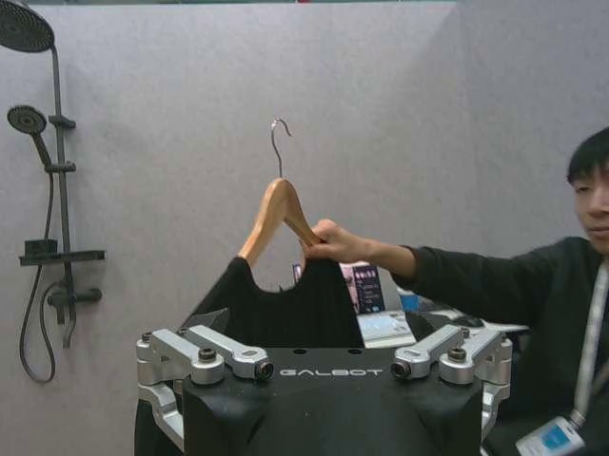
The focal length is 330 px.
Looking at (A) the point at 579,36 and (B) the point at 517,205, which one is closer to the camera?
(A) the point at 579,36

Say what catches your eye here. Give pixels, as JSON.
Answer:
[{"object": "garment", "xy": [286, 306]}, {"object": "light wooden hanger", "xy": [277, 212]}]

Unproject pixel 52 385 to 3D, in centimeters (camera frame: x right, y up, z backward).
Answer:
(-93.1, -59.1, -120.0)

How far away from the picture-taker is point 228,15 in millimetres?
1357

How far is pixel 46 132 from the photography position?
1.244m

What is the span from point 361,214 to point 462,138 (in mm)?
605

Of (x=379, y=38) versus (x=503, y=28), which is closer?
(x=503, y=28)

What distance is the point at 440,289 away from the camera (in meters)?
0.595

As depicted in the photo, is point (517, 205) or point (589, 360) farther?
point (517, 205)

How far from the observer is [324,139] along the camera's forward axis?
1.391m

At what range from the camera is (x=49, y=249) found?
46.04 inches

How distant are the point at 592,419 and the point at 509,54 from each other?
4.020ft

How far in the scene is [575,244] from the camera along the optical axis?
65.3 centimetres

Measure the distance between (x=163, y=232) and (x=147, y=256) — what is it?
11.1 centimetres

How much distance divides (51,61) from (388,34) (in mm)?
1402

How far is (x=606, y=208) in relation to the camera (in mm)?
529

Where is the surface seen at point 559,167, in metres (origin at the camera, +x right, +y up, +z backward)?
(0.848, 0.196, -1.065)

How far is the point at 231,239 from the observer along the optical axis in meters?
1.316
